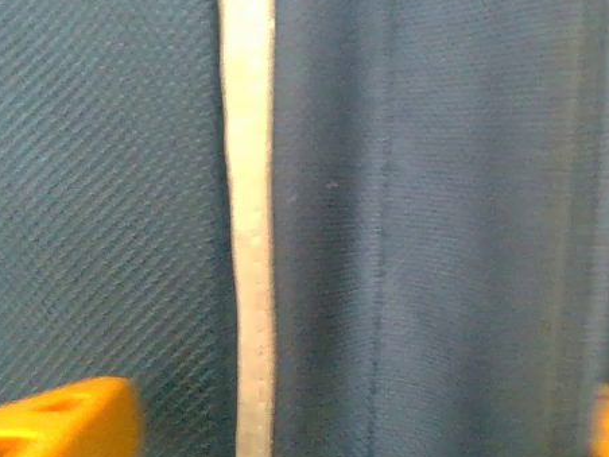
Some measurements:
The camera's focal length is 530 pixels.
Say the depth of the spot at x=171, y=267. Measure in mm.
102 mm
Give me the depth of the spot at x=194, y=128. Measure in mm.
101 mm
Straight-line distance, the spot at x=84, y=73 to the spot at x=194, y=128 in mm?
24 mm
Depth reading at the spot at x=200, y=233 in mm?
102 mm
